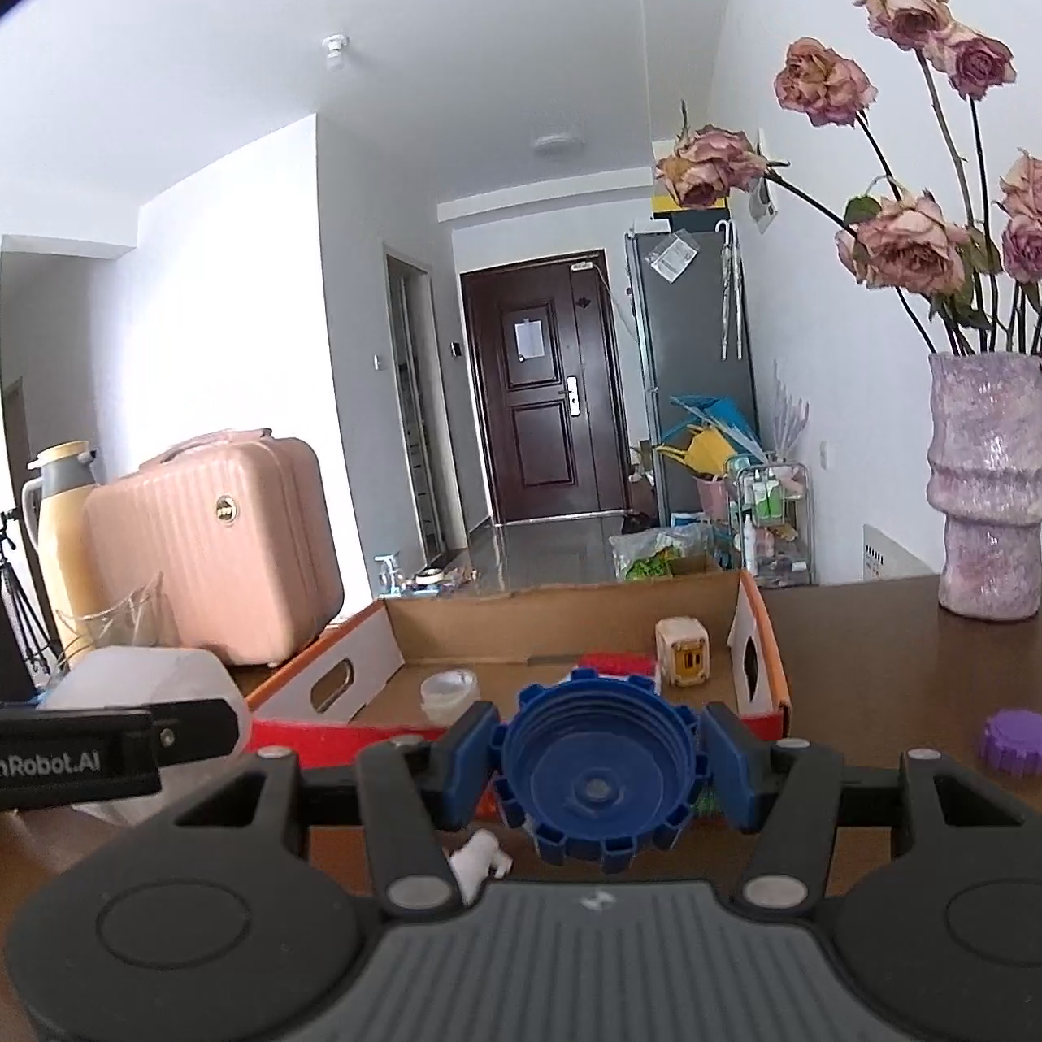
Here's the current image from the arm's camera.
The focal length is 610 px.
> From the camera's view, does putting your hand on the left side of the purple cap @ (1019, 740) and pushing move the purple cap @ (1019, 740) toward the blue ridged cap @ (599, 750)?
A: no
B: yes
A
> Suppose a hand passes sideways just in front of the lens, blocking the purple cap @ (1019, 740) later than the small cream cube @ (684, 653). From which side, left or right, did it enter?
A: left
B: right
A
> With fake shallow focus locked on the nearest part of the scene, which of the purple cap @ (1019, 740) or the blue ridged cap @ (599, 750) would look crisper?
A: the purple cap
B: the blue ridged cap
B
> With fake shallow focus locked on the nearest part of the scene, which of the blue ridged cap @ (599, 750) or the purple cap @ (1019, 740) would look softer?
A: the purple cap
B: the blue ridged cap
A
